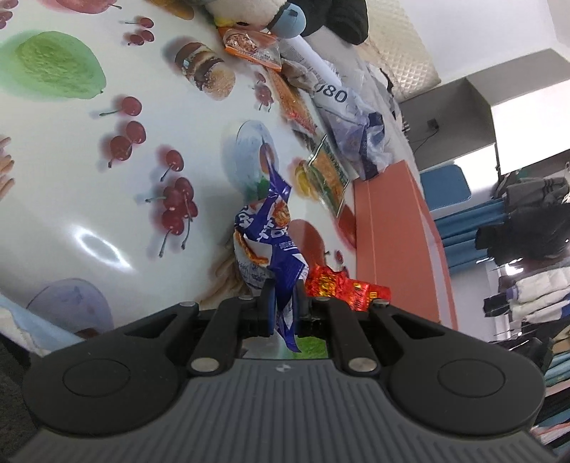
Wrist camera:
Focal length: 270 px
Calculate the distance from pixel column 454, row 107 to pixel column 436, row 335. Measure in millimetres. 2459 millimetres
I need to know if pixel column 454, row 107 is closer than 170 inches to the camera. Yes
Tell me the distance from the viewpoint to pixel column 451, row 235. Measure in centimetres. 223.4 centimetres
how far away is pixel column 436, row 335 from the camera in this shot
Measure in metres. 0.071 metres
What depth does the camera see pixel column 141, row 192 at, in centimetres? 15.9 centimetres
